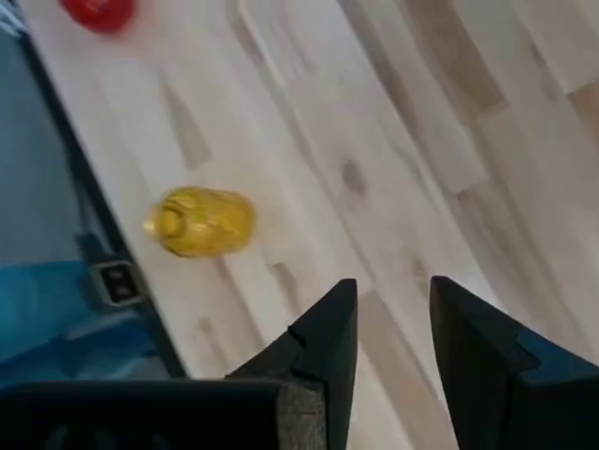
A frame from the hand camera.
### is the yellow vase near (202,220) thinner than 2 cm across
No.

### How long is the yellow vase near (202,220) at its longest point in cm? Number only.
10.3

